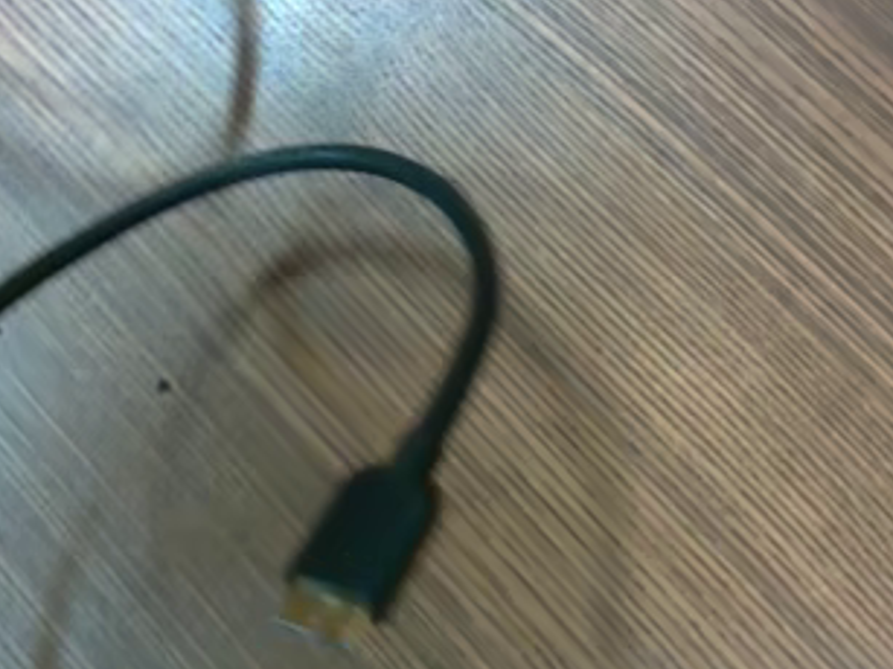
Side to side, the width of the small plug at (362, 548) is about two centimetres.
The longest side of the small plug at (362, 548) is approximately four centimetres.
